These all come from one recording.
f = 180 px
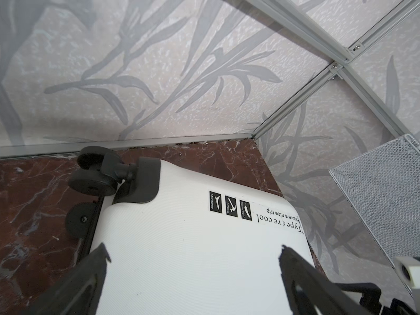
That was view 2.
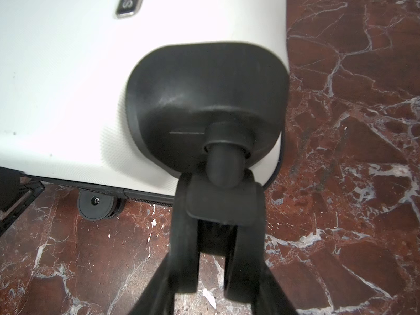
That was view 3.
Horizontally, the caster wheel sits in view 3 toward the left.
